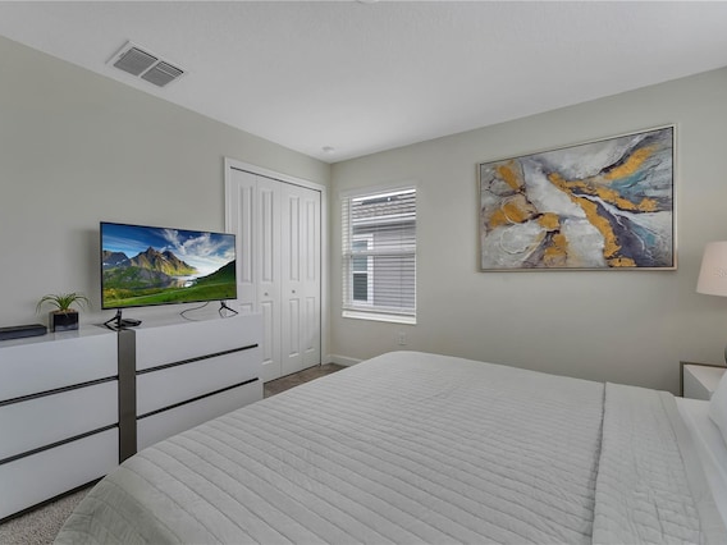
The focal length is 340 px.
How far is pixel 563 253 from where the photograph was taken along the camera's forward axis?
284 cm

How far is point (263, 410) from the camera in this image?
141 cm

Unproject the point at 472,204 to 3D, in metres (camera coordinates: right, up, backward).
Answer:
(1.04, 0.66, -3.29)

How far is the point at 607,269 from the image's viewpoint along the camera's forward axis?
2.68m

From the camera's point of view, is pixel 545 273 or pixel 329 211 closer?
pixel 545 273

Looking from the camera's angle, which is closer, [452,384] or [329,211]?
[452,384]

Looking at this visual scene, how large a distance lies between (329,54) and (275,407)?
2.05m

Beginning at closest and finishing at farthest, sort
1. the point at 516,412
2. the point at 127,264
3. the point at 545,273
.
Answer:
the point at 516,412 < the point at 127,264 < the point at 545,273

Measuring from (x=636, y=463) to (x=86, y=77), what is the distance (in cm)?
347

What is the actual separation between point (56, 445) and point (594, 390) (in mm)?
2749

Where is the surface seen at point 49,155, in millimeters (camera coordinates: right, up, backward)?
(-1969, 732, -2038)

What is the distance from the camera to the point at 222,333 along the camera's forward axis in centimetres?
250

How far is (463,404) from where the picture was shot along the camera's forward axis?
4.90 feet

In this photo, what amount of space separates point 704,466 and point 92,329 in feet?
9.38

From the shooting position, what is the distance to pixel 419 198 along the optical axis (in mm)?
3608

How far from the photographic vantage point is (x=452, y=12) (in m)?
1.80

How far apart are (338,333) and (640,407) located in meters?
3.17

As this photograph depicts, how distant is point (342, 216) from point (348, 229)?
18cm

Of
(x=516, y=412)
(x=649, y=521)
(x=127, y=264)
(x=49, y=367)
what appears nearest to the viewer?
(x=649, y=521)

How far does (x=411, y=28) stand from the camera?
1.91 metres

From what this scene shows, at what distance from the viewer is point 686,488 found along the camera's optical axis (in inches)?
36.9

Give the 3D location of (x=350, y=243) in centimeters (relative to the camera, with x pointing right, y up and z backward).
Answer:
(-18, 36, -419)

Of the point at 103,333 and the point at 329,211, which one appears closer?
the point at 103,333
